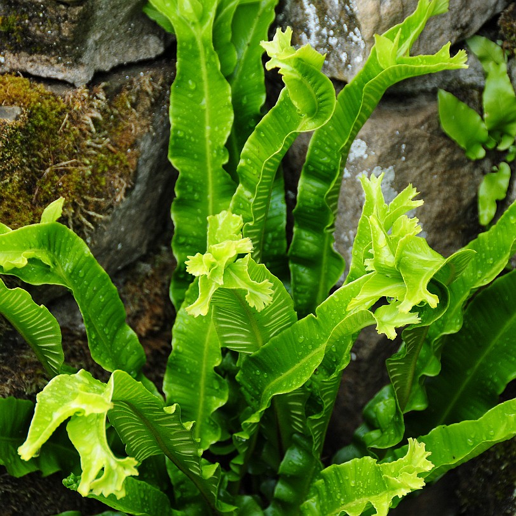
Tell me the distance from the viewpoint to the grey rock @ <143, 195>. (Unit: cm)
68.5

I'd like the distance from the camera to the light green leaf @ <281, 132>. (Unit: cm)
60.2

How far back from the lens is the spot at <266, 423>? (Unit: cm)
65.6

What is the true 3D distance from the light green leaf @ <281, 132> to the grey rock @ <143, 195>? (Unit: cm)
13.9

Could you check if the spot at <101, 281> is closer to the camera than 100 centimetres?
yes

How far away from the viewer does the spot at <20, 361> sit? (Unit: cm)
63.3

